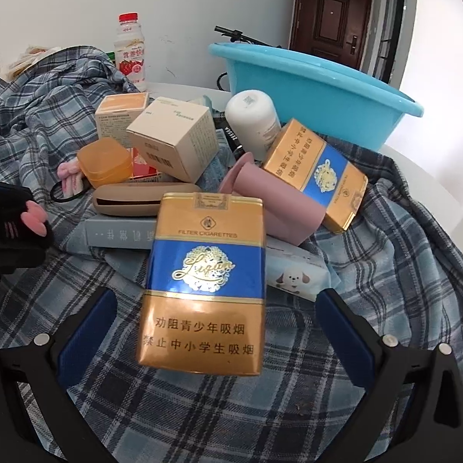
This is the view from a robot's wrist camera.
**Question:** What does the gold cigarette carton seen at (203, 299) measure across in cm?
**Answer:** 5.2 cm.

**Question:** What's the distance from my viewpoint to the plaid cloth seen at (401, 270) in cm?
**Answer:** 14.1 cm.

